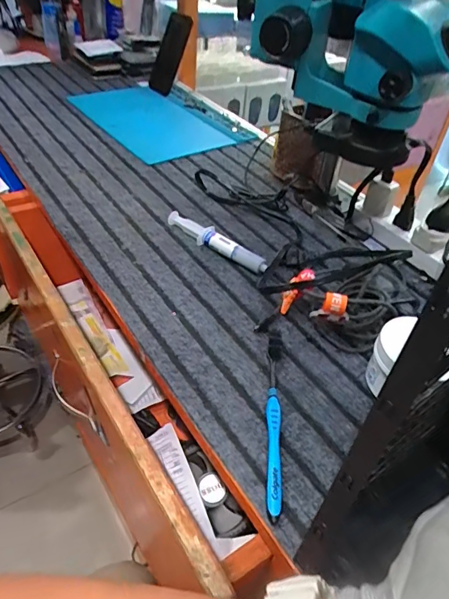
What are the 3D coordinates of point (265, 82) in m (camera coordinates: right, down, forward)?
(0.134, -0.701, 1.455)

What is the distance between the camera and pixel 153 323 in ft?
1.578

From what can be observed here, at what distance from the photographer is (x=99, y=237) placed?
600 millimetres

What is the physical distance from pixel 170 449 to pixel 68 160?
0.562 m

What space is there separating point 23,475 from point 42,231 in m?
0.717

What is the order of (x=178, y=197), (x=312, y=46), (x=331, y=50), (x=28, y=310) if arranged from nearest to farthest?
(x=312, y=46)
(x=178, y=197)
(x=331, y=50)
(x=28, y=310)

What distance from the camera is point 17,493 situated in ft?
3.578

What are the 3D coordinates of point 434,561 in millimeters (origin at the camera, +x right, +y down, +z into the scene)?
(91, 114, 196)

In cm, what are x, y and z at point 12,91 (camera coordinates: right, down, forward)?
(-46.1, -45.2, 97.7)

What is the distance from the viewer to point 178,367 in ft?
1.433

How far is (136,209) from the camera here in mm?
673

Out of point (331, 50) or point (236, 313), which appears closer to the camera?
point (236, 313)

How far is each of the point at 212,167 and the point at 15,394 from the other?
882 millimetres

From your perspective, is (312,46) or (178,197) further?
(178,197)

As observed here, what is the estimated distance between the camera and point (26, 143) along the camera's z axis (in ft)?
2.771

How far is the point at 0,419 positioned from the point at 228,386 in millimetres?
1012

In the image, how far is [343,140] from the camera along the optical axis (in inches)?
22.31

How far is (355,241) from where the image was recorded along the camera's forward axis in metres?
0.643

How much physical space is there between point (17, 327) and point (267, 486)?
109.1 cm

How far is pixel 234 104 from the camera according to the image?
1.428m

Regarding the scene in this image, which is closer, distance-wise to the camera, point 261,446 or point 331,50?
point 261,446

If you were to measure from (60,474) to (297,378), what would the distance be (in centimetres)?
90.5

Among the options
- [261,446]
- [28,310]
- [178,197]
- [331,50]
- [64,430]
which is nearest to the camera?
[261,446]
